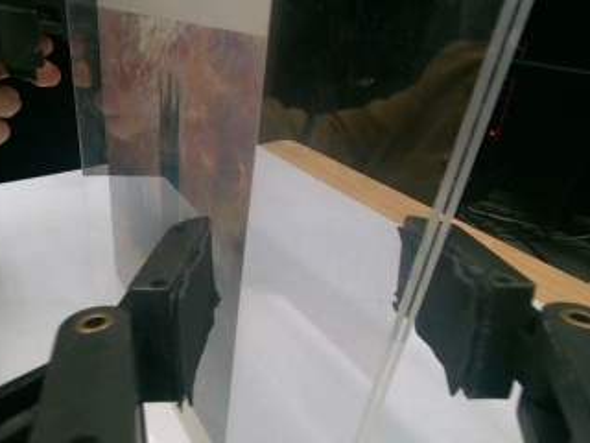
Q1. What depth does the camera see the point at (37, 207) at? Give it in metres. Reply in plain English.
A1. Around 0.445m.

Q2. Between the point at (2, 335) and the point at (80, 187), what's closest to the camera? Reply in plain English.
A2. That would be the point at (2, 335).

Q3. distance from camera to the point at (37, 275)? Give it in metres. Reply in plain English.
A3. Estimated at 0.346m.

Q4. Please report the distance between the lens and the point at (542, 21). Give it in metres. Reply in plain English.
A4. About 1.591m.

